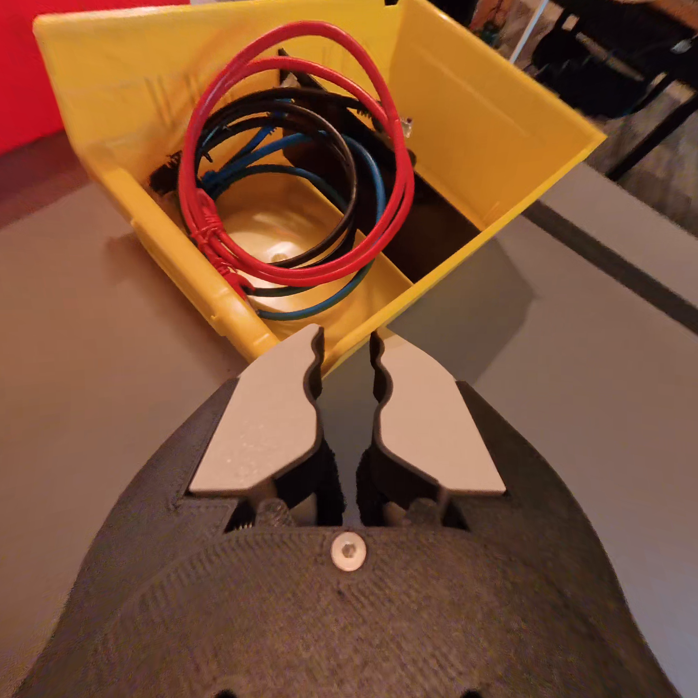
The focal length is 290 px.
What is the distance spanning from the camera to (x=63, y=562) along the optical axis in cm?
14.0

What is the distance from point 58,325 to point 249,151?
171 mm

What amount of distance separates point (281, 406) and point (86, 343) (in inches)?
6.76

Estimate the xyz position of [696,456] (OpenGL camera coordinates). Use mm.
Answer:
(302, -93, -258)

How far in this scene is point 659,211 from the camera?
6.245 ft

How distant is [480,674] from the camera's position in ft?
0.126

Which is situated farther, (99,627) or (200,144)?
(200,144)

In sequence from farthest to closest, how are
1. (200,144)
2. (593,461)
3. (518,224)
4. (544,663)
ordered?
(518,224), (593,461), (200,144), (544,663)

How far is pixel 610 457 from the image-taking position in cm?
23.6

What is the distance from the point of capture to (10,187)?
0.208 m

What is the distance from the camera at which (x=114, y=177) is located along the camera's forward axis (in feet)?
0.542

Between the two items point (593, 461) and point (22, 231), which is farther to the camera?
point (593, 461)

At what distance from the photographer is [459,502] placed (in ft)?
0.203

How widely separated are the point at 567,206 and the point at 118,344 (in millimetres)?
488

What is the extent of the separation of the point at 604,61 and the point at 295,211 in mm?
1710

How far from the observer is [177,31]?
0.162 meters

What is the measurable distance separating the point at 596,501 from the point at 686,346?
23.1 cm

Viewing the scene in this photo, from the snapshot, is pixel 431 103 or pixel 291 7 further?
pixel 431 103

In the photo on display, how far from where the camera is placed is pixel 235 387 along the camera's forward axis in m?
0.090

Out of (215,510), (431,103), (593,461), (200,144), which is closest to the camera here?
(215,510)

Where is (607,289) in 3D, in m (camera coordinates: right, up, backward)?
(0.281, 0.065, -0.321)

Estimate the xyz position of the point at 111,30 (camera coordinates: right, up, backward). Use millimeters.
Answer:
(-119, 158, -146)

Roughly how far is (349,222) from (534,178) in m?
0.173
